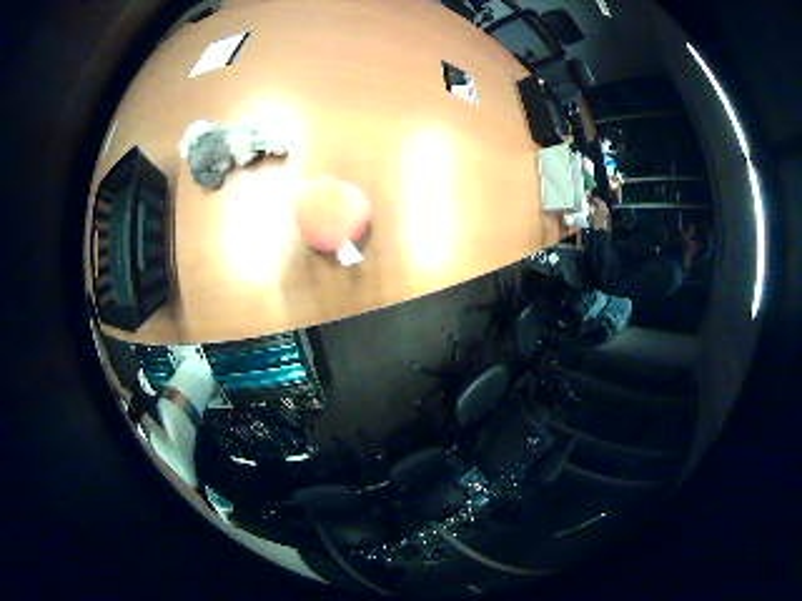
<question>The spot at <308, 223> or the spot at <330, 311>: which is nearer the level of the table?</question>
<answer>the spot at <330, 311></answer>
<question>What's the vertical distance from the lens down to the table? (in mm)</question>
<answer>392 millimetres</answer>
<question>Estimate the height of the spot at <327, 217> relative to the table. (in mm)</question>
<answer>95 millimetres</answer>
